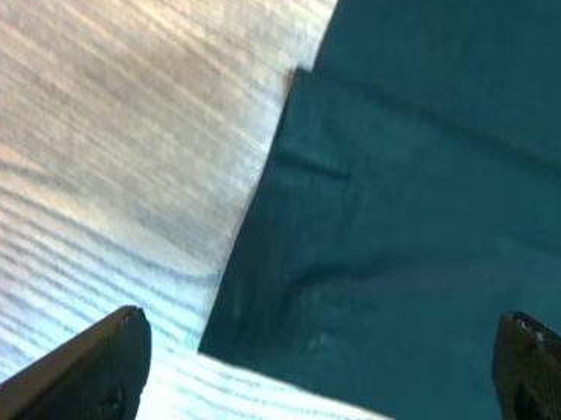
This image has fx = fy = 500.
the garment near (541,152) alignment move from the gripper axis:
right: 116 millimeters / down: 40 millimeters
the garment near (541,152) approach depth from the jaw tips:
166 millimeters
